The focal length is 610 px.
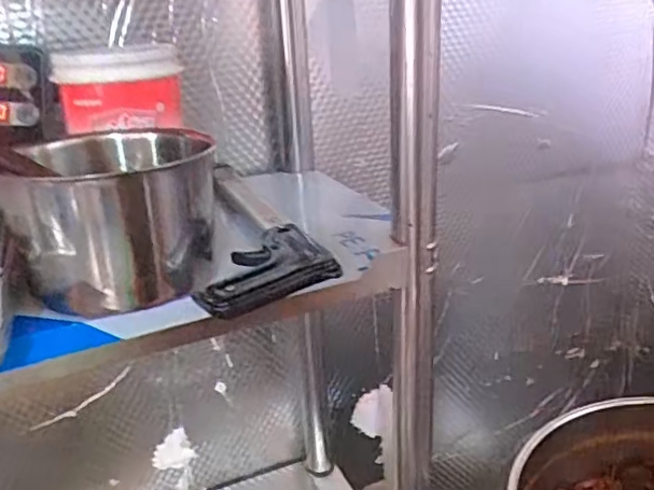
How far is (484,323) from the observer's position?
1.034 meters

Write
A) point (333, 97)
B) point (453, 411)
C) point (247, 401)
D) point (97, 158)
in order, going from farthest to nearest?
point (453, 411), point (247, 401), point (333, 97), point (97, 158)

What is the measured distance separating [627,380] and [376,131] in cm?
74.7

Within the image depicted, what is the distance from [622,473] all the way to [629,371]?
0.355 m

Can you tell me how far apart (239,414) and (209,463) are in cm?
8.5

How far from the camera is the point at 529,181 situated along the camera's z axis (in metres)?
0.963

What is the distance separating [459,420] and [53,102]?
2.797ft

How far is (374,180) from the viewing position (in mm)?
826

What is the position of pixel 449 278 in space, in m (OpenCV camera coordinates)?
(0.189, 0.051, 0.937)

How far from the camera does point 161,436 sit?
32.31 inches

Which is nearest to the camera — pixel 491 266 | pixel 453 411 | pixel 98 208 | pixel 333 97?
pixel 98 208

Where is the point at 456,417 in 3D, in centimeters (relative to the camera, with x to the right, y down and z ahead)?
(23.1, 30.8, 109.2)

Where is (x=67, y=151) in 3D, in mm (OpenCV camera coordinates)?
(-194, -70, 455)

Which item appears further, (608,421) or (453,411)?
(453,411)

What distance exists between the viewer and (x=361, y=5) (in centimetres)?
74.1

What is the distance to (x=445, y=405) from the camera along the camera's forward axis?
3.528 ft

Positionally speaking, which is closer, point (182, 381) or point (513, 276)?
point (182, 381)

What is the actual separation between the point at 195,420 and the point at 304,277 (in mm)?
495

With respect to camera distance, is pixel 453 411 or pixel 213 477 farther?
pixel 453 411

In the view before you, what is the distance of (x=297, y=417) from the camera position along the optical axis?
0.921 meters

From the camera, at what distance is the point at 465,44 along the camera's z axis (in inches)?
32.55

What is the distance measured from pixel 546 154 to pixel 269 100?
488mm

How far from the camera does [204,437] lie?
85.2cm
